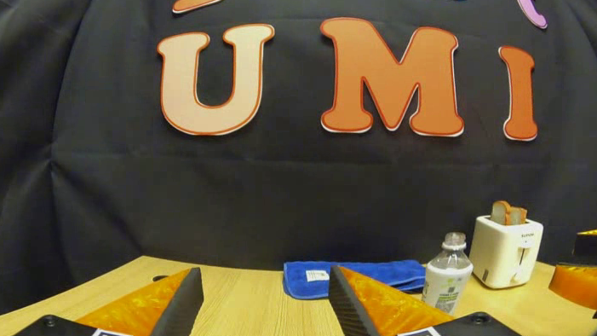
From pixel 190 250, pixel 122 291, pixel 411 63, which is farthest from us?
pixel 190 250

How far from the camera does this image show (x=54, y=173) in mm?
536

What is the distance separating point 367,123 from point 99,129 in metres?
0.677

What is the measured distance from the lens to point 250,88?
60.0cm

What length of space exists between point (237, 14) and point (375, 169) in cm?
54.7

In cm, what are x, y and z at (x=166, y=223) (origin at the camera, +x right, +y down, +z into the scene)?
(-33.8, 17.0, 63.5)

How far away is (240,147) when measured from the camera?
61.9cm

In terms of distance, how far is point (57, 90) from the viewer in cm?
51.1

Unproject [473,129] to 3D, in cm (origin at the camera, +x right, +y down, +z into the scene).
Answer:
(42.6, -9.7, 55.1)

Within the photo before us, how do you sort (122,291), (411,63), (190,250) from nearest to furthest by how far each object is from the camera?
(122,291) < (411,63) < (190,250)

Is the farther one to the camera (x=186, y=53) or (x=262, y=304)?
(x=186, y=53)

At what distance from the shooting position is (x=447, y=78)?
543mm

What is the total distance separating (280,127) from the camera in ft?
1.993

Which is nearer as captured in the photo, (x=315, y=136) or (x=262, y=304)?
(x=262, y=304)

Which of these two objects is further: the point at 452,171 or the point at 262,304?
the point at 452,171

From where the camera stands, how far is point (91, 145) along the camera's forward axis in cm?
57.2

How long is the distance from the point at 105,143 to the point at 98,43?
34.3 cm

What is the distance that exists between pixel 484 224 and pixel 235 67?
72.4 cm

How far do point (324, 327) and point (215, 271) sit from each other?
348 mm

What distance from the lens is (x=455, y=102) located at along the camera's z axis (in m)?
0.547

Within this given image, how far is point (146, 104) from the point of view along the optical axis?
0.590m

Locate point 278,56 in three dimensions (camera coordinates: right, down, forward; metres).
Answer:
(-0.040, -0.297, 0.592)

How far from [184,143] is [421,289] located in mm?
665
